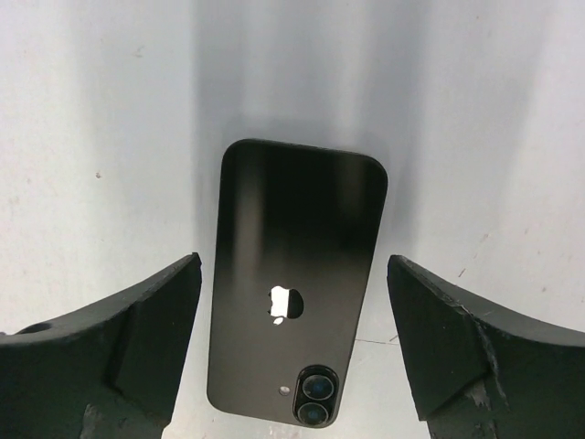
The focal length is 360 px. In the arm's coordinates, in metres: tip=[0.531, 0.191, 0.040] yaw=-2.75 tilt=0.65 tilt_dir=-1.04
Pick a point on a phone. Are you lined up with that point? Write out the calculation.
Phone: pixel (302, 208)
Spot straight below the gripper: (297, 250)
Gap right in the picture ~ 0.002 m
Gap up in the picture ~ 0.020 m
Picture right, in the arm's axes = (cos(yaw), sin(yaw)) = (cos(-2.75), sin(-2.75)) = (-0.924, -0.382)
Picture up, in the arm's axes = (-sin(yaw), cos(yaw)) = (0.382, -0.924)
Move = gap right * picture right + gap up * picture up = 0.002 * (-0.924, -0.382) + 0.020 * (0.382, -0.924) = (0.006, -0.019) m
Goal = tip + move = (0.531, 0.191) + (0.006, -0.019) = (0.537, 0.172) m
Length of the move = sqrt(0.006**2 + (-0.019)**2) = 0.01992 m
Lined up (within 0.02 m)? 0.01992 < 0.02, so yes
